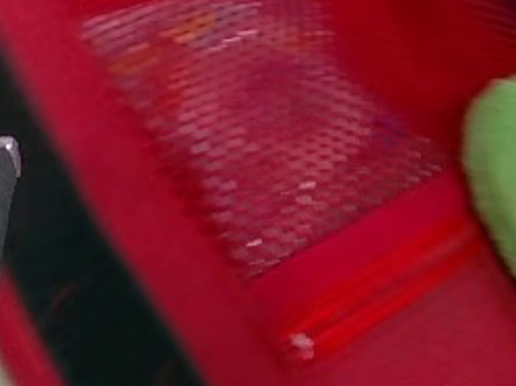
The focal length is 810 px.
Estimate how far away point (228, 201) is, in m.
0.175
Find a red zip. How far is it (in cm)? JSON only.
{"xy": [405, 275], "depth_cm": 18.4}
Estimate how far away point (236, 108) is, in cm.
19.1
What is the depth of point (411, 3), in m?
0.248
